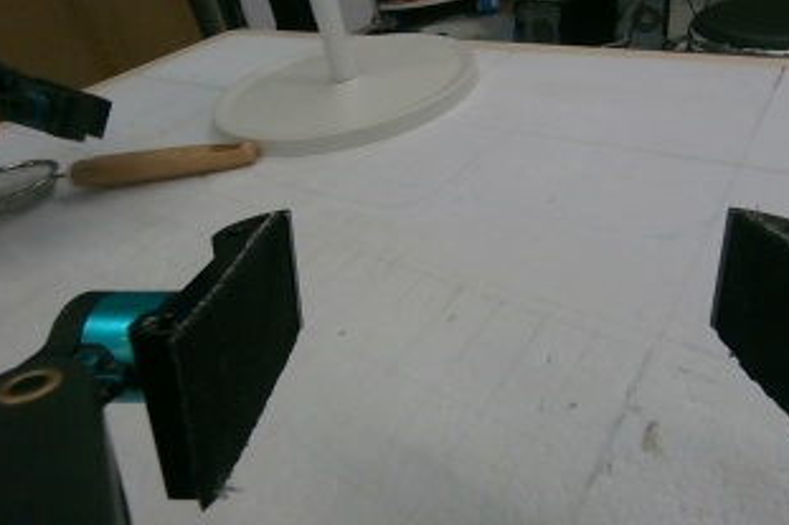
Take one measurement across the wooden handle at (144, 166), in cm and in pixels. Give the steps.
Actual size ≈ 12.6 cm
Endpoints: (69, 176), (258, 152)
Size in pixels = sqrt((258 - 69)^2 + (176 - 152)^2) = 191 px
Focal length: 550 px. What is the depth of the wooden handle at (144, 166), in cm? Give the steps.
Depth = focal length * actual size / size in pixels = 550 * 12.6 / 191 = 36.3 cm
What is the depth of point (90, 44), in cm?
179.8
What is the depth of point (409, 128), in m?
0.364
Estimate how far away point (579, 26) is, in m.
1.749
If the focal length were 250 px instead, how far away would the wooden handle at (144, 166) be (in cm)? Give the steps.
Depth = focal length * actual size / size in pixels = 250 * 12.6 / 191 = 16.5 cm
